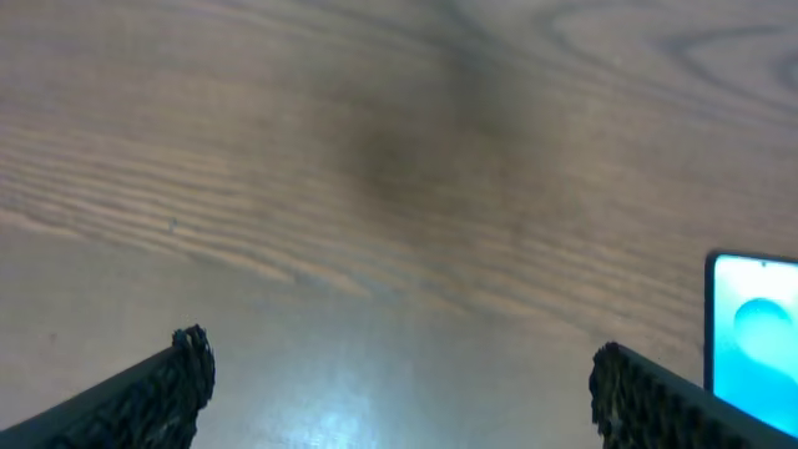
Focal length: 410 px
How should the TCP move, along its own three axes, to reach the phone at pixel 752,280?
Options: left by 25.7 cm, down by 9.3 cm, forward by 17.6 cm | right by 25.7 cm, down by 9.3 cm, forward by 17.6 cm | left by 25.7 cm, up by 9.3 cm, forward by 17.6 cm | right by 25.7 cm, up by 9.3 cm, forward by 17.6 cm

right by 25.7 cm, down by 9.3 cm, forward by 17.6 cm

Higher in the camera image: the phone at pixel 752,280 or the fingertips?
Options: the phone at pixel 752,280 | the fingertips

the phone at pixel 752,280

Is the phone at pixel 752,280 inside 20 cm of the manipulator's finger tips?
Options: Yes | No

No

